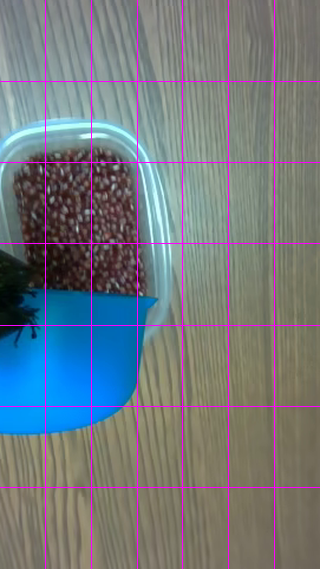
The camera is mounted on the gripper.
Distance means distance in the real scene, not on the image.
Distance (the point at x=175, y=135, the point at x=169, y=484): 13.4 inches
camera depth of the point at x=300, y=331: 15.3 inches
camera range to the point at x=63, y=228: 11.7 inches
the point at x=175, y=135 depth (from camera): 13.1 inches
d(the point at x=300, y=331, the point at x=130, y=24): 12.3 inches
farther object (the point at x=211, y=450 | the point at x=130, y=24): the point at x=211, y=450
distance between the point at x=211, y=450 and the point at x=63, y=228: 10.6 inches
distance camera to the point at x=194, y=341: 14.4 inches
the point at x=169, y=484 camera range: 15.2 inches
